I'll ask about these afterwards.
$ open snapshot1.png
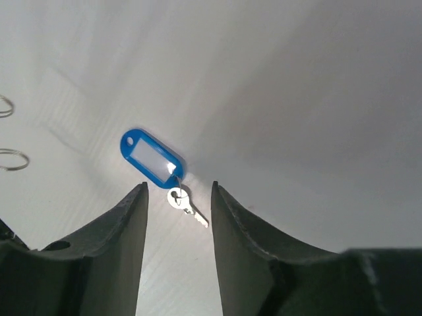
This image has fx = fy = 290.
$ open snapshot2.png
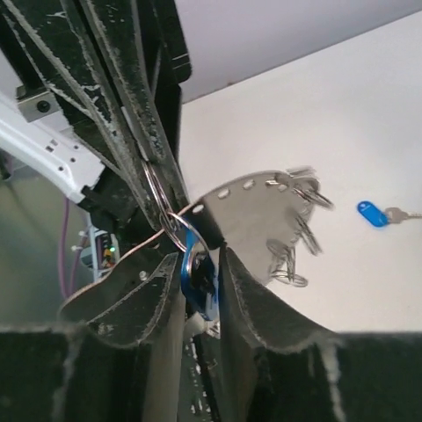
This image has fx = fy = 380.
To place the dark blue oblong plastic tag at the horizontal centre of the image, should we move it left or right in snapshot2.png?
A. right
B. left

B.

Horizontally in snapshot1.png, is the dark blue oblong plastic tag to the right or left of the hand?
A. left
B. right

A.

